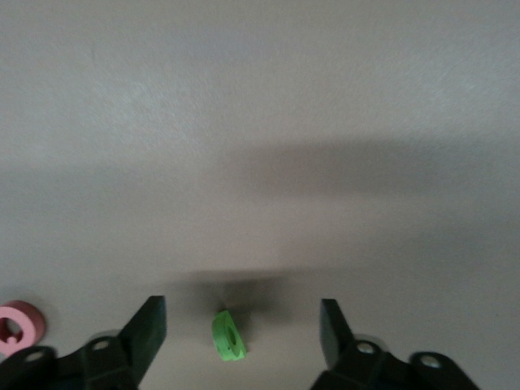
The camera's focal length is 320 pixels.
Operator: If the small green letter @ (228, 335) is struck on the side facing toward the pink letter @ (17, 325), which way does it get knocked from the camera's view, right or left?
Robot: right
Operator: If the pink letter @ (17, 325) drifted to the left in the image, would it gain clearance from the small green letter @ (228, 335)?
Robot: yes
